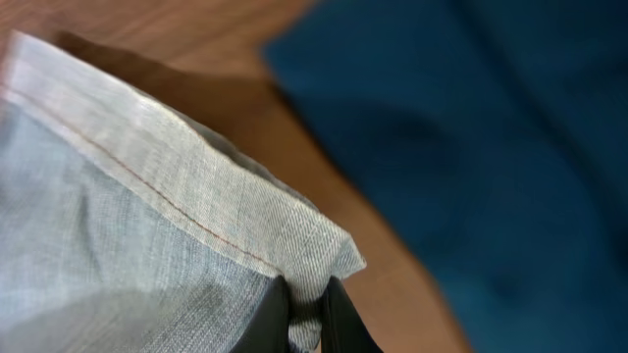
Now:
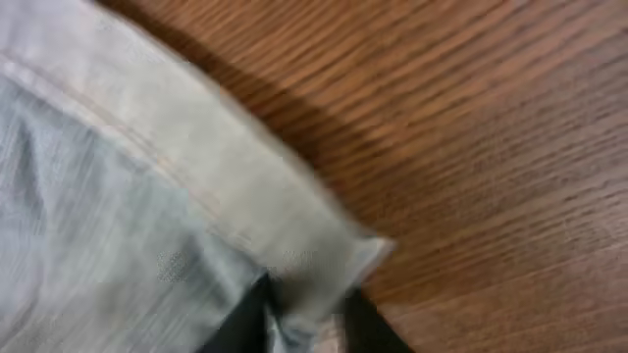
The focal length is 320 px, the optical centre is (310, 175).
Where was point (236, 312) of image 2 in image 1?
on the gripper
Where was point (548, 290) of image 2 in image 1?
out of view
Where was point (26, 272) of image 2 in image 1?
out of view
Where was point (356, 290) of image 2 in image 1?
on the gripper
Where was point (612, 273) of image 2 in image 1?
out of view
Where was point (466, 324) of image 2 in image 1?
out of view
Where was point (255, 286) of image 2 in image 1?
on the gripper
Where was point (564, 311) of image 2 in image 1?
out of view
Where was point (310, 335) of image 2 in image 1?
out of view
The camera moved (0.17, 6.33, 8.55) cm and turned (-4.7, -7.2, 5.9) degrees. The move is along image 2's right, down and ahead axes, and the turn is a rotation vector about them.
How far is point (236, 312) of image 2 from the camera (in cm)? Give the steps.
Match in image 1: it moves with the camera, so can't triangulate
Estimated depth ≈ 7.0 cm
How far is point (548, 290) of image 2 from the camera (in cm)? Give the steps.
Match in image 1: out of view, so can't triangulate
Estimated depth ≈ 8.4 cm
